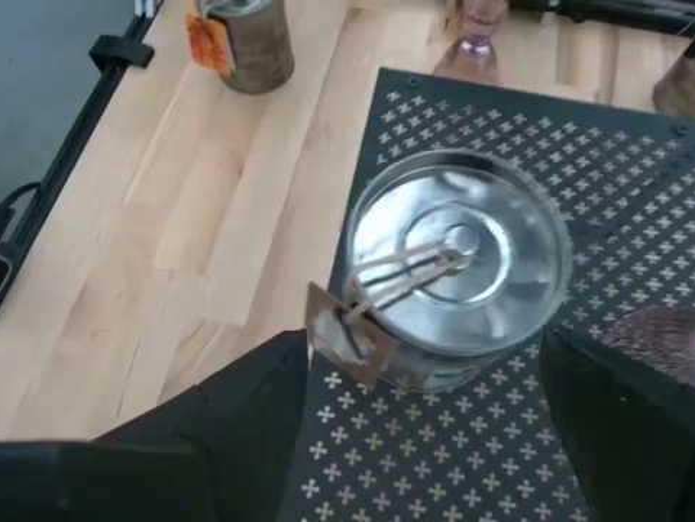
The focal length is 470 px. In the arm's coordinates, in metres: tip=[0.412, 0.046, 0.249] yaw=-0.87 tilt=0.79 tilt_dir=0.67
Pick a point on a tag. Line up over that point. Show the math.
Tag: pixel (342, 337)
Where the gripper would land: (397, 412)
Gap right in the image ≈ -0.023 m
Gap up in the image ≈ 0.017 m
Image right, in the arm's axes = (cos(yaw), sin(yaw)) = (cos(-0.87), sin(-0.87)) = (0.645, -0.764)
Image up, in the arm's axes = (-sin(yaw), cos(yaw)) = (0.764, 0.645)
Move = gap right × image right + gap up × image up = -0.023 × (0.645, -0.764) + 0.017 × (0.764, 0.645) = (-0.002, 0.029) m
Target = tip + move = (0.412, 0.046) + (-0.002, 0.029) = (0.410, 0.075) m
Length of the move = √((-0.002)² + 0.029²) = 0.029 m
Lined up already (within 0.02 m)? 0.029 ≥ 0.02, so no
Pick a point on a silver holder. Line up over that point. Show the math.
Silver holder: pixel (461, 276)
Where the gripper would land: (397, 412)
Gap right in the image ≈ 0.016 m
Gap up in the image ≈ 0.033 m
Image right, in the arm's axes = (cos(yaw), sin(yaw)) = (cos(-0.87), sin(-0.87)) = (0.645, -0.764)
Image up, in the arm's axes = (-sin(yaw), cos(yaw)) = (0.764, 0.645)
Move = gap right × image right + gap up × image up = 0.016 × (0.645, -0.764) + 0.033 × (0.764, 0.645) = (0.036, 0.009) m
Target = tip + move = (0.412, 0.046) + (0.036, 0.009) = (0.448, 0.055) m
Length of the move = √(0.036² + 0.009²) = 0.037 m
Lined up already (within 0.02 m)? 0.037 ≥ 0.02, so no
